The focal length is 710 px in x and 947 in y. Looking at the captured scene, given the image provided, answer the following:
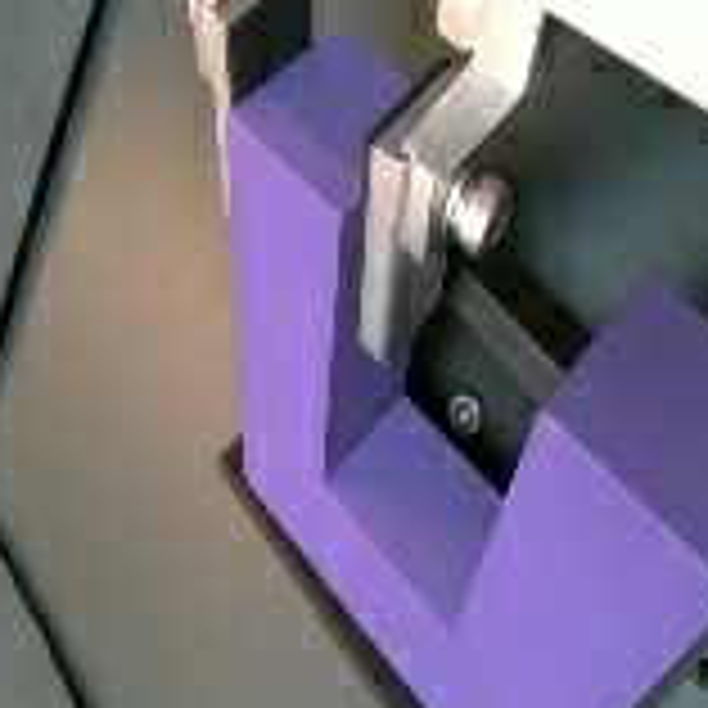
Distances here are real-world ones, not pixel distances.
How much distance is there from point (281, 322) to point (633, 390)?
0.072 m

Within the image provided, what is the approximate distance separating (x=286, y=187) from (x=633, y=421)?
0.065 metres

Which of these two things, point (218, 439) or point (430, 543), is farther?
point (218, 439)

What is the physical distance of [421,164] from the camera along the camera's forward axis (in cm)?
10.9

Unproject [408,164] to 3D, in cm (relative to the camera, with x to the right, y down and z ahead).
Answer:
(0.8, -2.2, 11.1)

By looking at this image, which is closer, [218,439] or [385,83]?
[385,83]

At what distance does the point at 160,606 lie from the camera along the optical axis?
28.2cm

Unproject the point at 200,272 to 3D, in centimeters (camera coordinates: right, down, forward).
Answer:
(-5.8, -2.3, 26.3)

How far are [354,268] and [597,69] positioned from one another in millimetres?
97

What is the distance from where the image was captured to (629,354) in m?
0.112

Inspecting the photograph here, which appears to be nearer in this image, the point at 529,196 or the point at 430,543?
the point at 430,543

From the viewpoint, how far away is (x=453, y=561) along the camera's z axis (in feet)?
0.544

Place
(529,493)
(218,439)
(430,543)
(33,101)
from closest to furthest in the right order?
(529,493)
(430,543)
(218,439)
(33,101)

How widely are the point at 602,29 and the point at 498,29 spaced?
37 millimetres

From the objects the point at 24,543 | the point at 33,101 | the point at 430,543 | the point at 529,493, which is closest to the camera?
the point at 529,493

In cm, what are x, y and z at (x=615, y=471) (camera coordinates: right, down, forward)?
(3.6, 1.2, 10.1)

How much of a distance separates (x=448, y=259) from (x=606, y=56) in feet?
0.220

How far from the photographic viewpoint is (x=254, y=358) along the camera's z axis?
16.8cm

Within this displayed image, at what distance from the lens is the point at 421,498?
0.567 feet

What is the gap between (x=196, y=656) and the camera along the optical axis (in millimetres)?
273

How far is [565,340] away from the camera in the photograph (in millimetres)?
169

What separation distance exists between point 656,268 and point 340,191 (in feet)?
0.329

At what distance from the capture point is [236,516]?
10.21 inches
